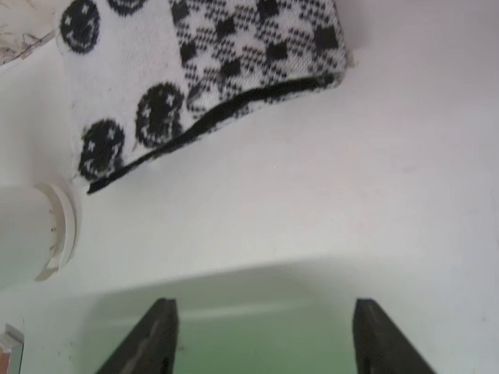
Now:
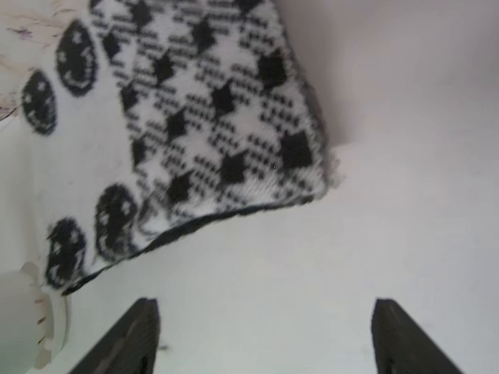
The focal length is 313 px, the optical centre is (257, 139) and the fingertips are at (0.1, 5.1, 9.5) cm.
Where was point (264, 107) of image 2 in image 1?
[303, 9]
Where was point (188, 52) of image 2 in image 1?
out of view
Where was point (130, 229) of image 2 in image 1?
[177, 111]
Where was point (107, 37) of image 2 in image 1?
out of view
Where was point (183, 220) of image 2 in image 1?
[232, 93]
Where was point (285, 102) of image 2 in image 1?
[319, 5]
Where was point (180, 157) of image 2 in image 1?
[230, 48]
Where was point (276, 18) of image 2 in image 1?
out of view
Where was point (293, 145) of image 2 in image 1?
[324, 35]
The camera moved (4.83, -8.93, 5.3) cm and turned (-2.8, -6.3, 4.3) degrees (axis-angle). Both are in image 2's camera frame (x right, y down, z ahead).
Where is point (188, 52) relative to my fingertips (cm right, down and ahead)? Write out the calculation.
Match in image 1: out of view, so can't triangulate
Depth ≈ 20.2 cm
Right of the camera ≈ -4.4 cm
Down from the camera ≈ -5.3 cm
From the fingertips = (right, down, depth) − fingertips = (-4.4, -5.3, 20.2) − (0.1, 5.1, 9.5) = (-4.5, -10.4, 10.7) cm
Would closing now pinch that exact spot? no
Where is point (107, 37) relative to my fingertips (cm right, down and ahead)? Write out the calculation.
Match in image 1: out of view, so can't triangulate
Depth ≈ 23.8 cm
Right of the camera ≈ -11.4 cm
Down from the camera ≈ -7.2 cm
From the fingertips = (right, down, depth) − fingertips = (-11.4, -7.2, 23.8) − (0.1, 5.1, 9.5) = (-11.5, -12.3, 14.3) cm
Would closing now pinch that exact spot? no
